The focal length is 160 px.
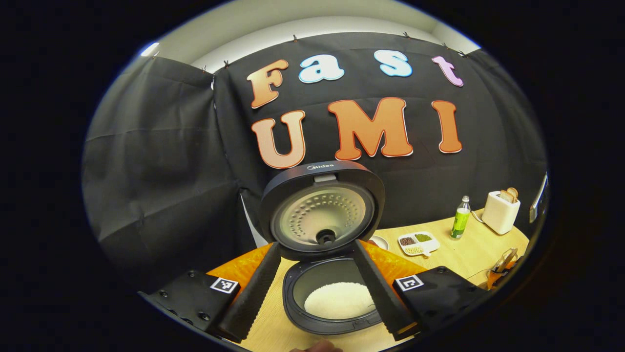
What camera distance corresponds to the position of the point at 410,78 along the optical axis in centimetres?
48.0

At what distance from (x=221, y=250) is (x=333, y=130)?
3.010ft

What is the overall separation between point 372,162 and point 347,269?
1.586ft

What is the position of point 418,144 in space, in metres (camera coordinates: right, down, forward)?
(0.466, -0.165, 0.556)

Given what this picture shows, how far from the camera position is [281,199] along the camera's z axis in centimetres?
23.0

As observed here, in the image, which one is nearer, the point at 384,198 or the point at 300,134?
the point at 384,198

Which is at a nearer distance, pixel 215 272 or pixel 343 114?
pixel 215 272

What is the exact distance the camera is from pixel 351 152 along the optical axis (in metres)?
0.642

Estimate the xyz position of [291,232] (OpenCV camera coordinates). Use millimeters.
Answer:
(-41, 124, 295)

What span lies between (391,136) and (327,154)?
11.61 inches

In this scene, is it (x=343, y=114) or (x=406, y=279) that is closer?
(x=406, y=279)

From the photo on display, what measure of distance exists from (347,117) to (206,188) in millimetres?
795

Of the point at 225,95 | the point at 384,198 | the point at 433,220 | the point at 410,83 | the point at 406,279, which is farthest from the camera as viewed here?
the point at 225,95

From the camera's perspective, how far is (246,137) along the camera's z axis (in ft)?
2.793

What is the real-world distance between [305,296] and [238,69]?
1344 mm

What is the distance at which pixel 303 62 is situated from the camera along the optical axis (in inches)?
24.05

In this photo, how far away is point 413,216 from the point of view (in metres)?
0.627

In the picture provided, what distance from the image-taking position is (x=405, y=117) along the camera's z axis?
542mm

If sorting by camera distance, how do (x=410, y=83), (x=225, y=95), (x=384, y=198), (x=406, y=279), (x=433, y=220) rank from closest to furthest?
(x=406, y=279) → (x=384, y=198) → (x=410, y=83) → (x=433, y=220) → (x=225, y=95)

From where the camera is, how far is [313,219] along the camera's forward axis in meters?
0.287

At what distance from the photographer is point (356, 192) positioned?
25.1 cm

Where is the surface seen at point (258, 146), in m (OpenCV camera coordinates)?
(-0.317, -0.208, 0.863)

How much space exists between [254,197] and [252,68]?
964 mm
